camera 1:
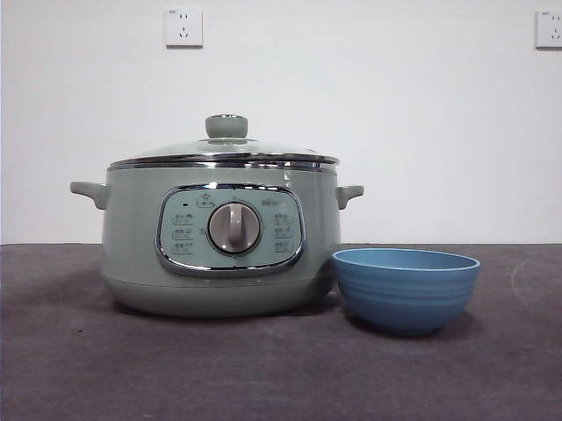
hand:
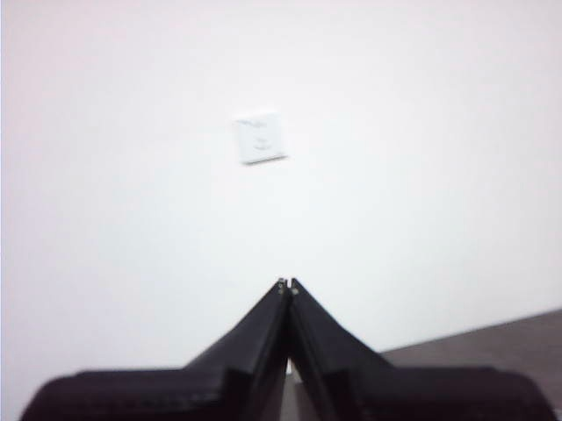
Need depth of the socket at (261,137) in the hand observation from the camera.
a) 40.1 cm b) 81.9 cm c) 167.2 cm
b) 81.9 cm
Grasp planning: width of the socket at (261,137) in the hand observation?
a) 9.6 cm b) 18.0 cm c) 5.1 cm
a) 9.6 cm
